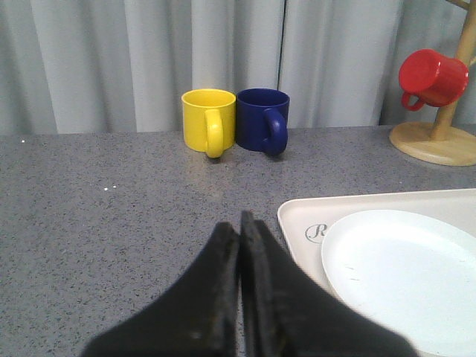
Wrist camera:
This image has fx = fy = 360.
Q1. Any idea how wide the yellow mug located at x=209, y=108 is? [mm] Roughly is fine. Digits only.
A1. 84

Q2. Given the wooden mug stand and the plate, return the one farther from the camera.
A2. wooden mug stand

